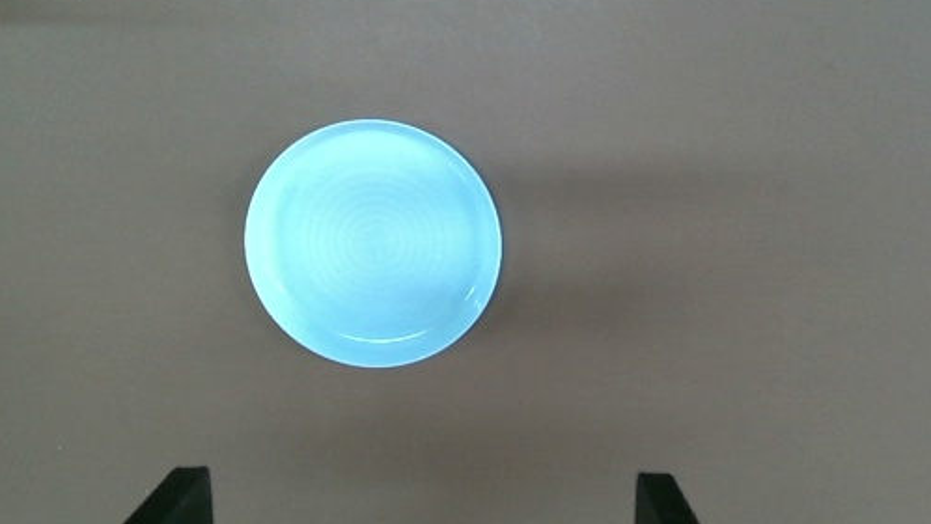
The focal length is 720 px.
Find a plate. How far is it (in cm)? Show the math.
Pixel: (372, 220)
Edge pixels: (245, 243), (500, 243)
Size in pixels = 500 − 245 = 255 px
Physical size ≈ 18.6 cm
Depth = focal length × physical size / size in pixels = 720 × 18.6 / 255 = 52.5 cm
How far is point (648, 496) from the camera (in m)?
0.138
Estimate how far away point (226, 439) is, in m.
0.569
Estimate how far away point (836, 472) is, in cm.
57.6
